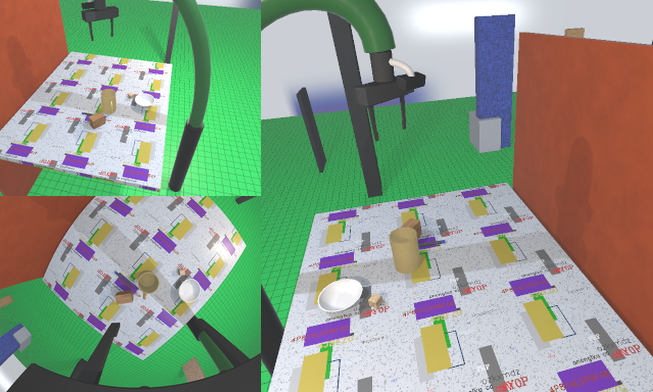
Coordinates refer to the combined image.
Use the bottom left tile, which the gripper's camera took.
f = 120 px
> How far in the gripper's pointing direction does the block located at (x=124, y=297) lie beyond the fingertips?
Around 34.9 centimetres
> Looking at the image, how far left or right of the fingertips is the block located at (x=124, y=297)?
8.9 centimetres to the left
